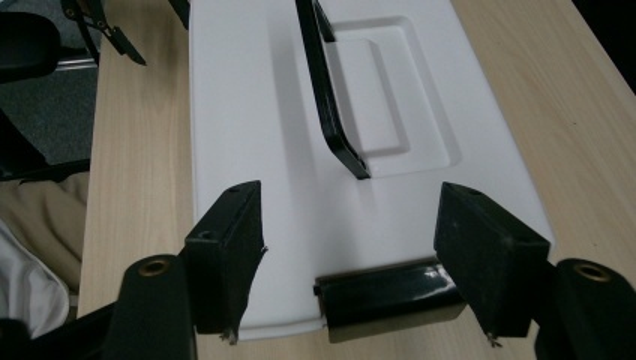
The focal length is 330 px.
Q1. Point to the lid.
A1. (255, 135)

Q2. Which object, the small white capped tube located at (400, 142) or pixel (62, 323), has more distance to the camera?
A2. no small white capped tube visible

